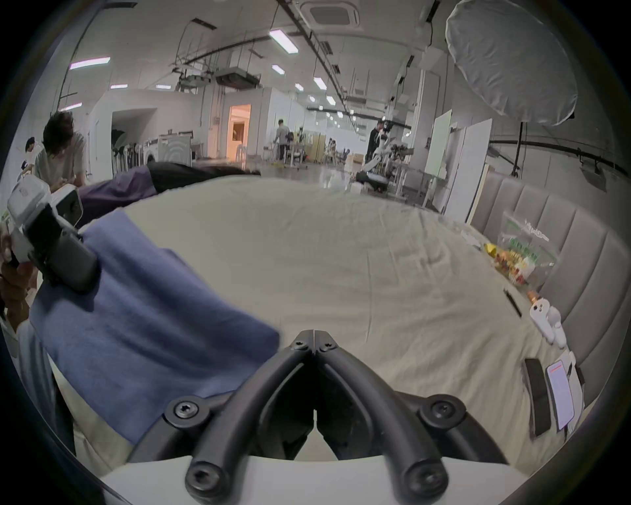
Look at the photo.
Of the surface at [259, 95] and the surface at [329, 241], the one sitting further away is the surface at [259, 95].
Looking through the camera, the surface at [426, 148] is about 4.2m away.
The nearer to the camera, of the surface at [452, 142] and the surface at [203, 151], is the surface at [452, 142].
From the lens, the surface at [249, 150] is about 6.1m away.
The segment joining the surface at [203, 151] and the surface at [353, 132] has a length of 5.8m.
